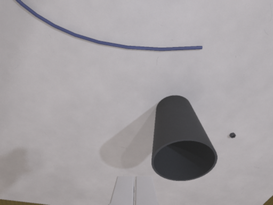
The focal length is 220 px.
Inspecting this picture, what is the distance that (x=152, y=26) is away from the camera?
0.976 feet

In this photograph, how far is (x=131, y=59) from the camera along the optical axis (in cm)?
32.7

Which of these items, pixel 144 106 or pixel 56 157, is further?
pixel 56 157

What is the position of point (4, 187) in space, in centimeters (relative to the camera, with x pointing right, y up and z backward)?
(-32.5, -21.0, -53.5)

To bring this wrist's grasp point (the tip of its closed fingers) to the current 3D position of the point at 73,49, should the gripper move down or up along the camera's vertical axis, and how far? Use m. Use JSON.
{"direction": "up", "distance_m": 0.117}

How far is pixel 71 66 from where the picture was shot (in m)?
0.335

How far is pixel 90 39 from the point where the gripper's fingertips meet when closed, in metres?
0.244

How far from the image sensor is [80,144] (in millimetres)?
439

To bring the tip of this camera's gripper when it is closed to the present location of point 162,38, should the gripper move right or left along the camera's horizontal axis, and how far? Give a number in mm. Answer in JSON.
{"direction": "right", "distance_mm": 37}

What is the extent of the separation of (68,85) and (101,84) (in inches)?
2.18

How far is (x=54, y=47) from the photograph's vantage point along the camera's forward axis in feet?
1.040

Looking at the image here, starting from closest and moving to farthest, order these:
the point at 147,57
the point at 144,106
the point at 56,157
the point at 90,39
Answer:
the point at 90,39, the point at 147,57, the point at 144,106, the point at 56,157

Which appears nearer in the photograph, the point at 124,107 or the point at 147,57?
the point at 147,57

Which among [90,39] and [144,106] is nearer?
[90,39]

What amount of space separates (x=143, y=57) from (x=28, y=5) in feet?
0.549

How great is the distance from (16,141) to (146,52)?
0.318m

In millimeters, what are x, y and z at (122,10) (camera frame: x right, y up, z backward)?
(-19, 120, -286)

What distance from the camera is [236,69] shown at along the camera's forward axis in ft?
1.098

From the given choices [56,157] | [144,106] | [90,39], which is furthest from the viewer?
[56,157]

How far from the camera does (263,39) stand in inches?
12.05

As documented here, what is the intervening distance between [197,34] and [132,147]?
0.817 ft

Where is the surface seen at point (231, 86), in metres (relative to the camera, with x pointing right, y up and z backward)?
(0.154, 0.026, -0.352)

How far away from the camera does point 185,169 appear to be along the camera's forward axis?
12.88 inches

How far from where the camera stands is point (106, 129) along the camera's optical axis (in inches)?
16.24

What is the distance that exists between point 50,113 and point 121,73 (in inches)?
6.08

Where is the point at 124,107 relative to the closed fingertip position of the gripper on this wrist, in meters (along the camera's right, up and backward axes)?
(-0.020, 0.032, -0.273)

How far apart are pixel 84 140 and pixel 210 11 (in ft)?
1.036
